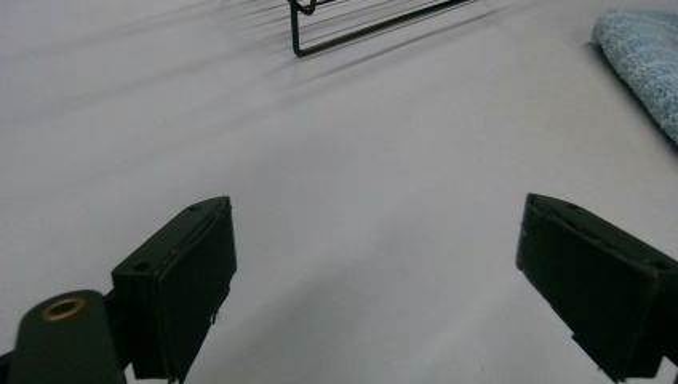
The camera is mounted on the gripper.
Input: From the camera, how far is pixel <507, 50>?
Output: It's roughly 0.260 meters from the lens.
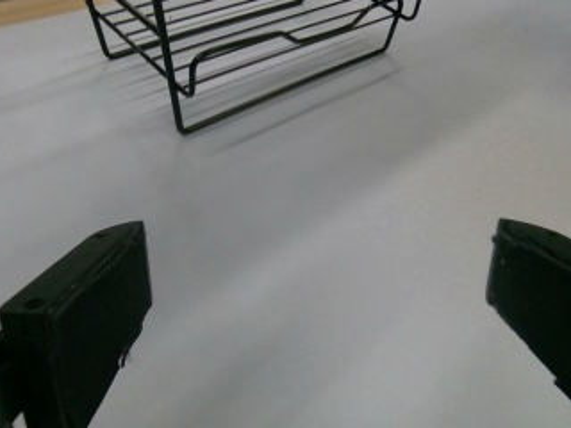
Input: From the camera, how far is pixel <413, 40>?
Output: It's roughly 0.347 meters from the lens.
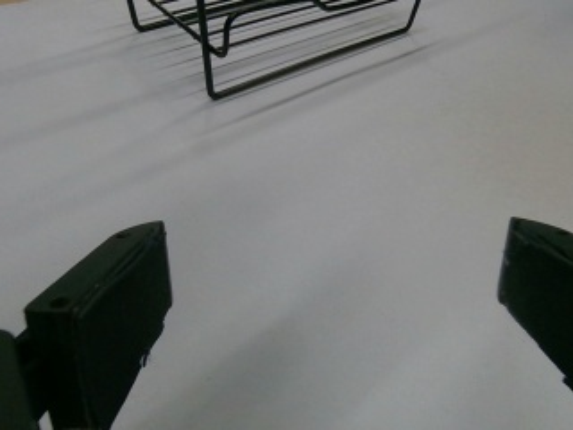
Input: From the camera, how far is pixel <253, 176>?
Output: It's roughly 0.208 meters from the lens.
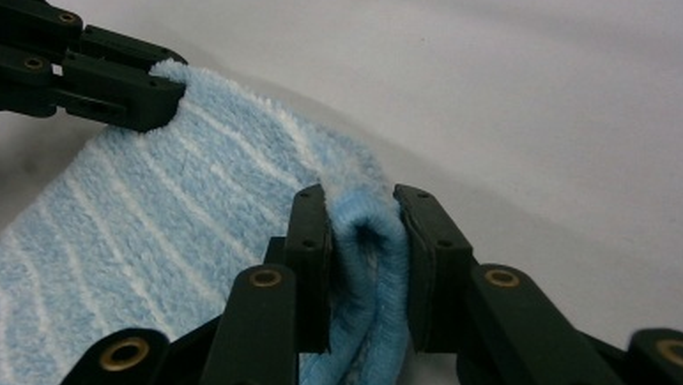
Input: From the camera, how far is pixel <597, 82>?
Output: It's roughly 0.115 meters from the lens.
